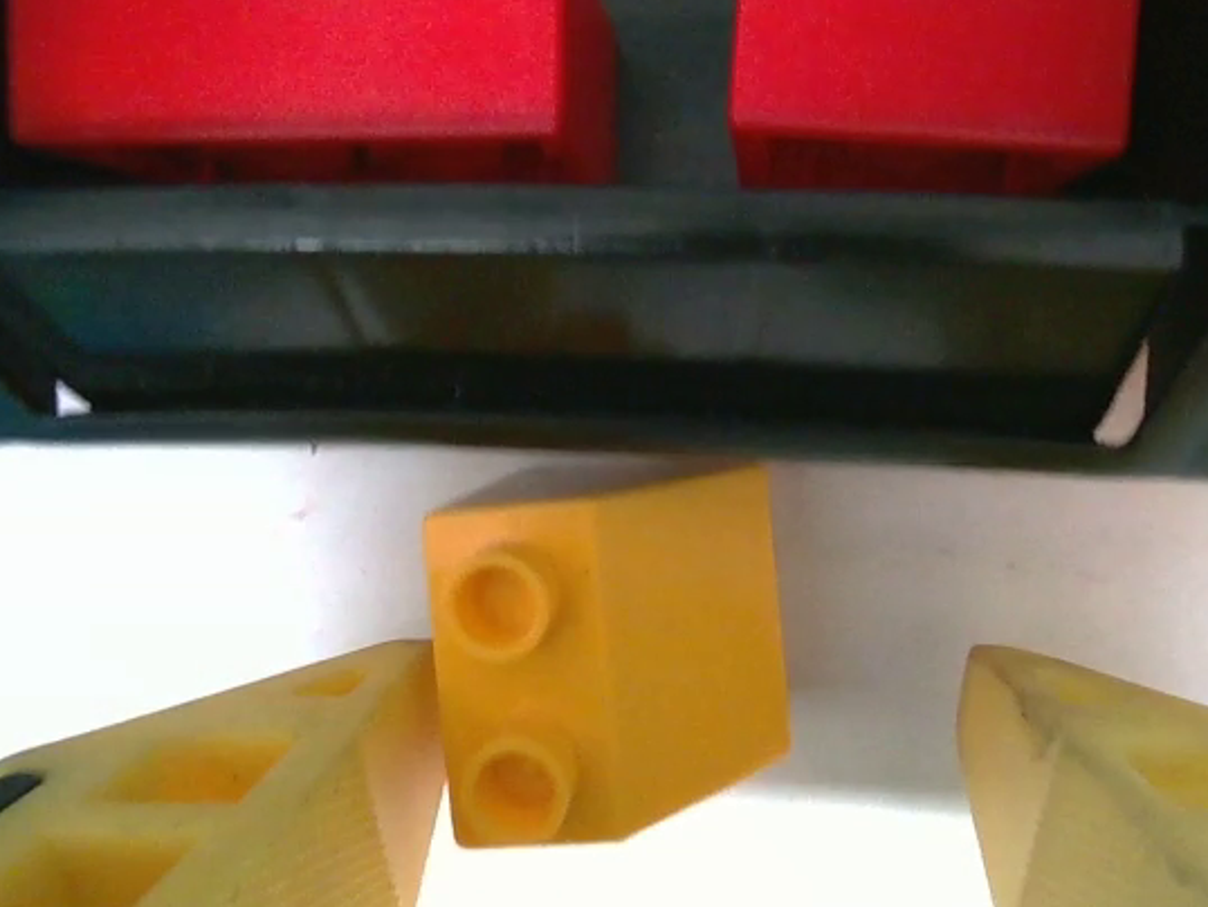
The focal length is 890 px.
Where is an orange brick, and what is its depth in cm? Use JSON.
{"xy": [614, 654], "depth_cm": 7.9}
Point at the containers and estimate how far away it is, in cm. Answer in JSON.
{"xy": [591, 315], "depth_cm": 6.6}
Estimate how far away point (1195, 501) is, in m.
0.10
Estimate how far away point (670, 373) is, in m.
0.07
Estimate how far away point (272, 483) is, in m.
0.11
